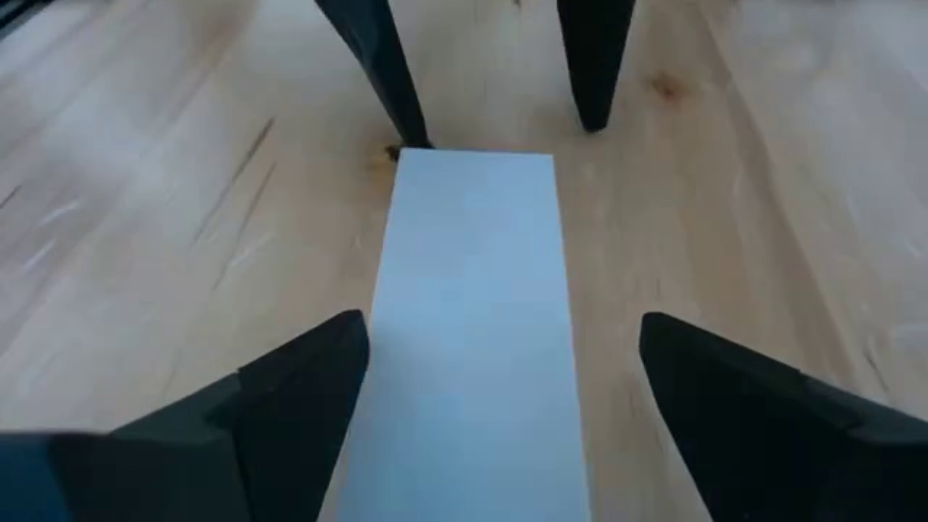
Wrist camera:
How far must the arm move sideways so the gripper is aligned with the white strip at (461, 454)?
1.1 cm left
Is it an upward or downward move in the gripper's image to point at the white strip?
down
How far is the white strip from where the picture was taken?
10.5 cm
